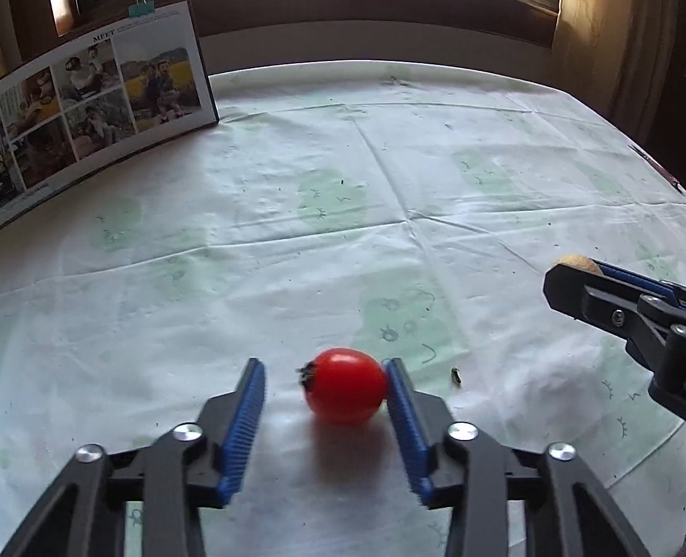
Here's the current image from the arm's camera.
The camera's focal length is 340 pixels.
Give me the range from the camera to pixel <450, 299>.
roughly 162mm

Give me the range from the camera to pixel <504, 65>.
roughly 650mm

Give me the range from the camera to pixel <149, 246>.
roughly 184mm

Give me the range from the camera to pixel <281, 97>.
roughly 336mm

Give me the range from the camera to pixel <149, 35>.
roughly 222mm

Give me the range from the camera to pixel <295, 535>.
roughly 93mm

